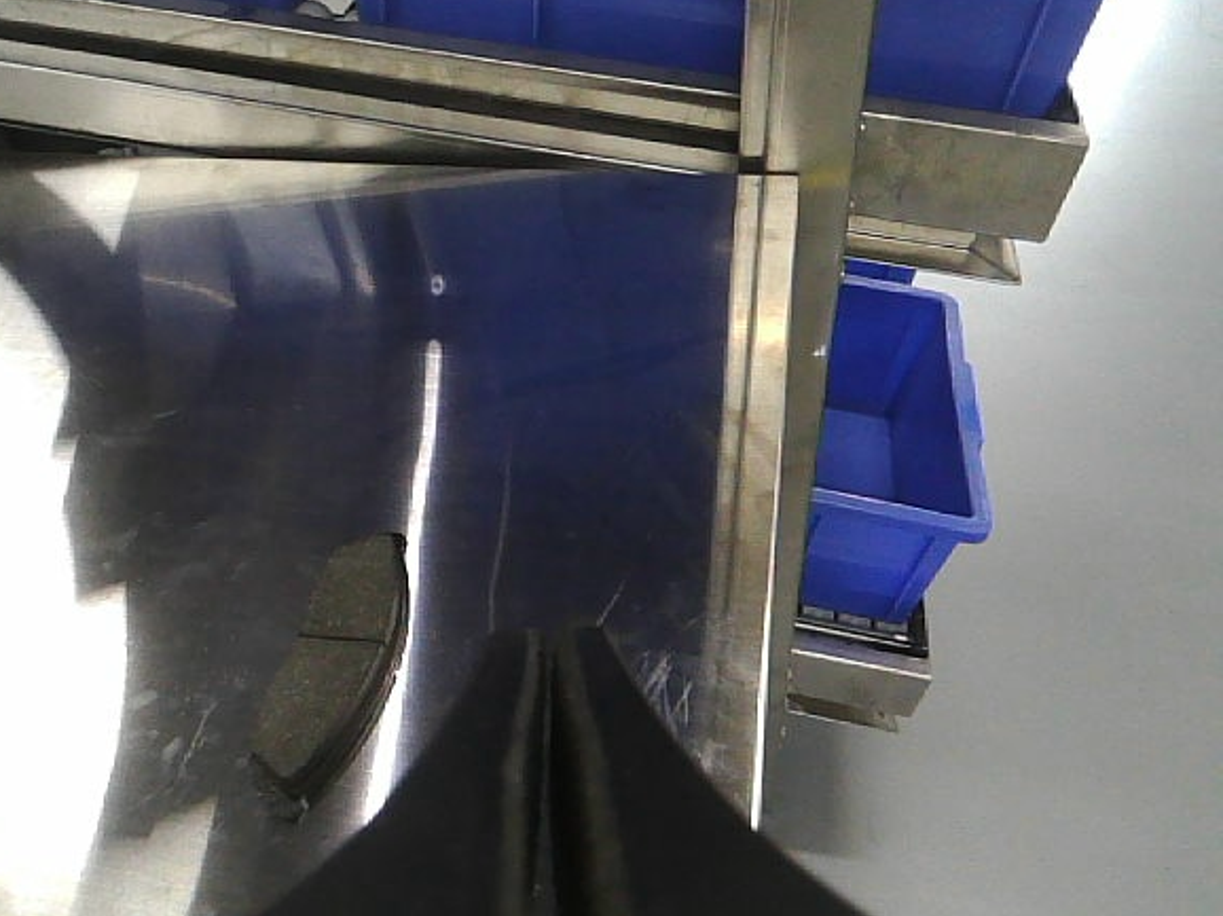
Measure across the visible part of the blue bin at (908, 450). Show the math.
Physical size ≈ 36.7 cm
Endpoints: (888, 618), (927, 292)
Size in the image = √((927 − 888)² + (618 − 292)²) = 328 px
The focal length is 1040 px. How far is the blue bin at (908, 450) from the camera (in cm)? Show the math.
Distance from the camera = focal length × physical size ÷ size in the image = 1040 × 36.7 ÷ 328 = 116.4 cm
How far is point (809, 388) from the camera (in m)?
0.653
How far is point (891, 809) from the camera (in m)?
1.128
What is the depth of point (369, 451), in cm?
45.5
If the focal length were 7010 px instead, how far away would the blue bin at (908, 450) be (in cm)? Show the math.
Distance from the camera = focal length × physical size ÷ size in the image = 7010 × 36.7 ÷ 328 = 784.4 cm
